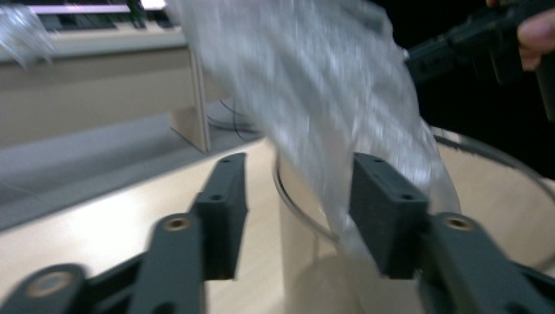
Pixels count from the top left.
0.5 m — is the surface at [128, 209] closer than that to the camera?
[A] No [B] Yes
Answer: [B]
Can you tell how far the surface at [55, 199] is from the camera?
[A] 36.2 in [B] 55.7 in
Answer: [B]
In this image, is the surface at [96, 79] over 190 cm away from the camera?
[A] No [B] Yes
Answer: [A]
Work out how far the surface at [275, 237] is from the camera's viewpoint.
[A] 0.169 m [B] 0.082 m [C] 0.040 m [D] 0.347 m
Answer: [D]
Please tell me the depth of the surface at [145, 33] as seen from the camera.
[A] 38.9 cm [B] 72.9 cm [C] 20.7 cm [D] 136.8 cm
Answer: [D]
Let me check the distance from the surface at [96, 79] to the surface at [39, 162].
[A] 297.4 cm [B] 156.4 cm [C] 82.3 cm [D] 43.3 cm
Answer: [C]
